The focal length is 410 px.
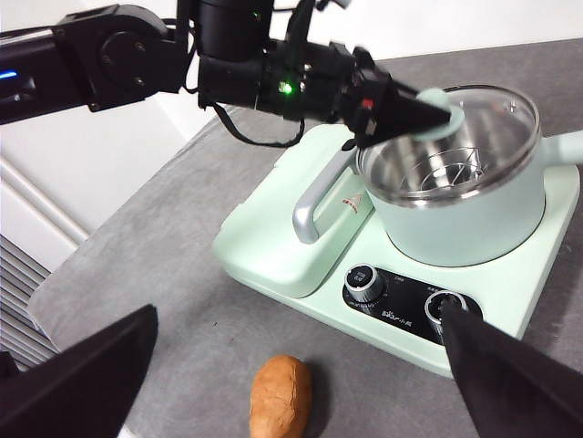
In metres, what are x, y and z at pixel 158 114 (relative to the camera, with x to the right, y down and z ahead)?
(-0.557, -0.411, 1.643)

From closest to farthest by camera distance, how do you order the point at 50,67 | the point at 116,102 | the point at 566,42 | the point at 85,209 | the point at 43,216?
the point at 50,67 < the point at 116,102 < the point at 566,42 < the point at 43,216 < the point at 85,209

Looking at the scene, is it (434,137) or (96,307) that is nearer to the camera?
(434,137)

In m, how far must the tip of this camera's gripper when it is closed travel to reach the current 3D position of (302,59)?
0.237

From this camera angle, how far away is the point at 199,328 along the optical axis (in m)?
0.554

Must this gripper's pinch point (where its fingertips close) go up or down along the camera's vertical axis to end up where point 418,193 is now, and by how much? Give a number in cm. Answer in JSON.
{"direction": "up", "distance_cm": 4.9}

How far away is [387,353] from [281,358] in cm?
10.7

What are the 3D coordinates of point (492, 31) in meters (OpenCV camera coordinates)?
(0.326, -0.314, 0.696)

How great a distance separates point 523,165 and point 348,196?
0.612 ft

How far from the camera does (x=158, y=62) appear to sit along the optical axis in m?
0.297

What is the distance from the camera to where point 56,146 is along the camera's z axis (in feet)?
4.664

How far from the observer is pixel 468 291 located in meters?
0.361

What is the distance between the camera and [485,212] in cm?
33.1

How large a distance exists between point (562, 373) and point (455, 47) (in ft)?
2.598

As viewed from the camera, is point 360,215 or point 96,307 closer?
point 360,215

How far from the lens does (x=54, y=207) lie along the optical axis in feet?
4.791

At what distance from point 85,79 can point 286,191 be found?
283 millimetres

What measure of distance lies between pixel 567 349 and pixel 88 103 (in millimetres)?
428

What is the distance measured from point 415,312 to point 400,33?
0.622m

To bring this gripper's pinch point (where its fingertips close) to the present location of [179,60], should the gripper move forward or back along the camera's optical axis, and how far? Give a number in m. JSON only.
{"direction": "forward", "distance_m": 0.178}

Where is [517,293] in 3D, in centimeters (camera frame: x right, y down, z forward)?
(18.1, 6.3, 34.1)

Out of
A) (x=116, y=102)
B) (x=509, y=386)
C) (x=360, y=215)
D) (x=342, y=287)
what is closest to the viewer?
(x=509, y=386)

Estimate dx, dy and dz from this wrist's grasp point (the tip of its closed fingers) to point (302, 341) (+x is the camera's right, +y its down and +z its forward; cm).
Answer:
(0.4, 11.1, 34.5)

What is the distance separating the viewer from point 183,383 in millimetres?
501

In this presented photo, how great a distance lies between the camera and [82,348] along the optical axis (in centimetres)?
9.3

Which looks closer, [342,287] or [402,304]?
[402,304]

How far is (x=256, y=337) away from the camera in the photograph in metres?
0.501
